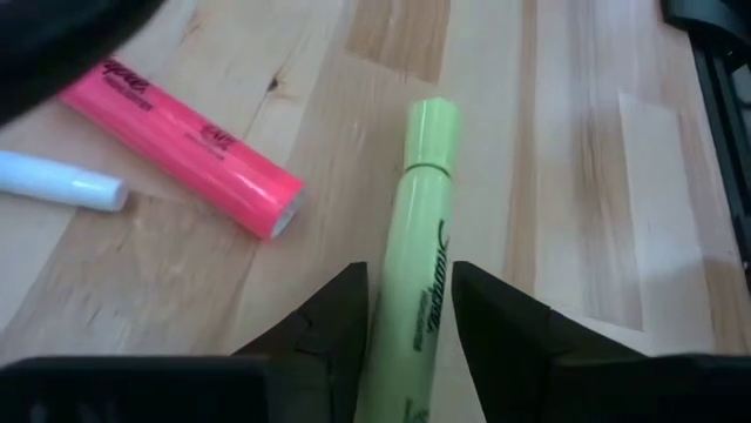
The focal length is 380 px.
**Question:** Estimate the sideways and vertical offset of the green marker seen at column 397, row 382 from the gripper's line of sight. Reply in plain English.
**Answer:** Getting the TCP in line with the green marker seen at column 397, row 382 takes 6 millimeters left and 8 millimeters down.

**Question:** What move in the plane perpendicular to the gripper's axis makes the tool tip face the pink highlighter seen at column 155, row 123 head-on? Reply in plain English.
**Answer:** The sideways and vertical offset from the gripper's axis to the pink highlighter seen at column 155, row 123 is 63 millimeters left and 45 millimeters up.

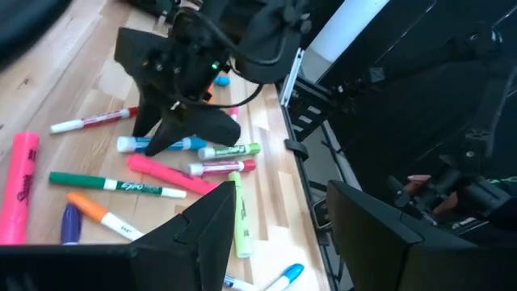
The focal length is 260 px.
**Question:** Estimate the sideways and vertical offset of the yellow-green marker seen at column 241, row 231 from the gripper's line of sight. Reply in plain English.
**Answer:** Getting the TCP in line with the yellow-green marker seen at column 241, row 231 takes 34 millimeters left and 152 millimeters down.

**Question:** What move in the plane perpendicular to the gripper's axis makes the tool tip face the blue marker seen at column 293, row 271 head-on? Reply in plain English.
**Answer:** The sideways and vertical offset from the gripper's axis to the blue marker seen at column 293, row 271 is 32 millimeters right and 210 millimeters down.

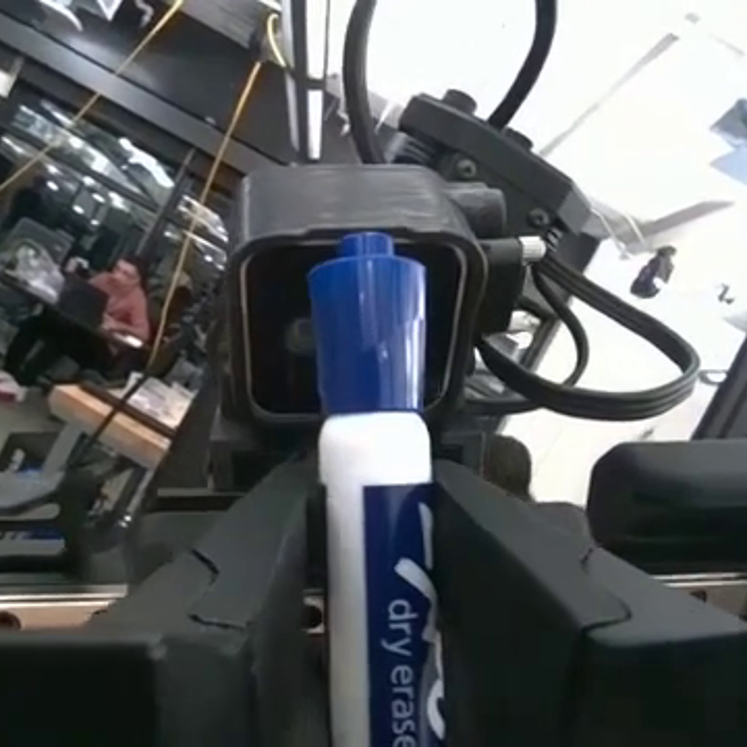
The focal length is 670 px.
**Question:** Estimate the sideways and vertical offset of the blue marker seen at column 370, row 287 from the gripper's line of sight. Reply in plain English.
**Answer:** Getting the TCP in line with the blue marker seen at column 370, row 287 takes 1 millimeter left and 34 millimeters up.

